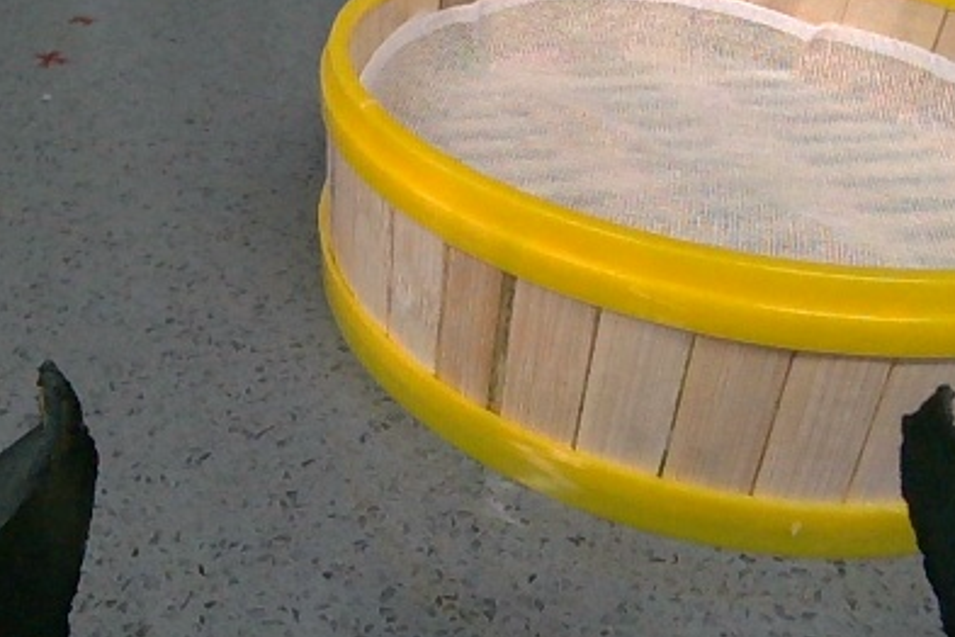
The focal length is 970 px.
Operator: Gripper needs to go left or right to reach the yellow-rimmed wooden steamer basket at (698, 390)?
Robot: right
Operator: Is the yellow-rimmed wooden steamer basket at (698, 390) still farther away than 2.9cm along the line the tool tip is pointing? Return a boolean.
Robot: True
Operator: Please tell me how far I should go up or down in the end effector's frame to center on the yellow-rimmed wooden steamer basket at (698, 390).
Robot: 4.5cm down
